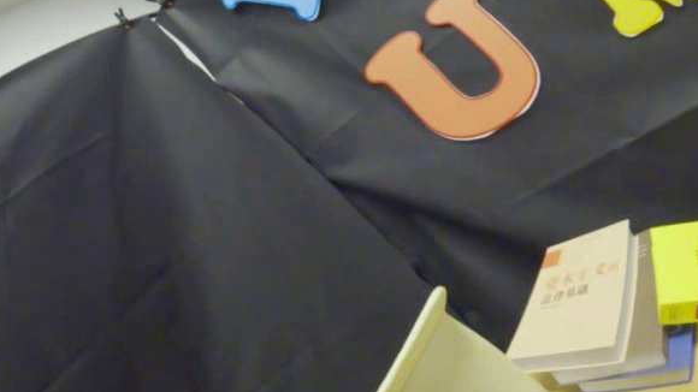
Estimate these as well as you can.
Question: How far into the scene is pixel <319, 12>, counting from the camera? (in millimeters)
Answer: That's 829 mm.

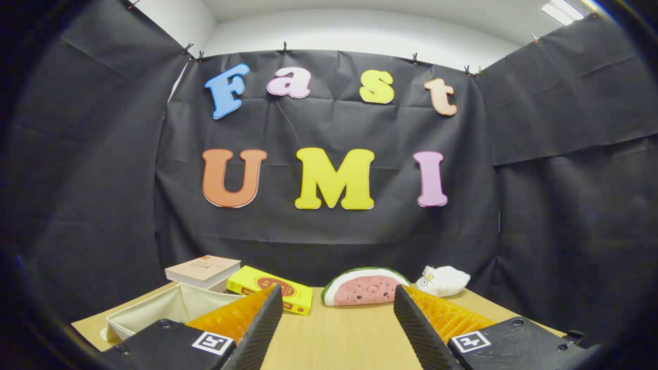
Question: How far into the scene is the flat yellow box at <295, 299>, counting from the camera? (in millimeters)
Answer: That's 613 mm.

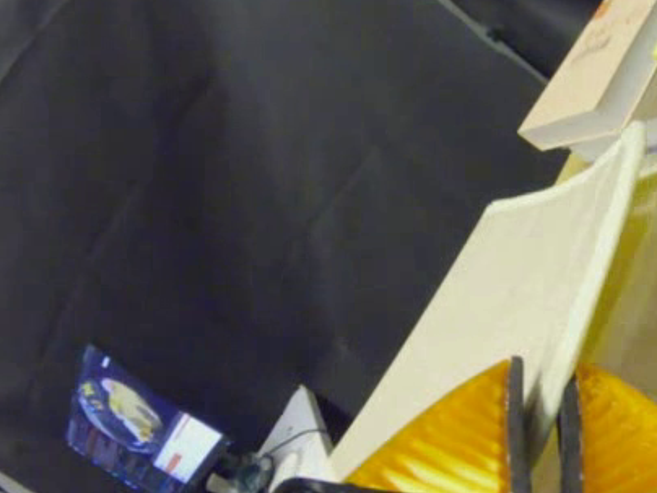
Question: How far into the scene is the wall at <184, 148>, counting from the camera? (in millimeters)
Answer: That's 1063 mm.

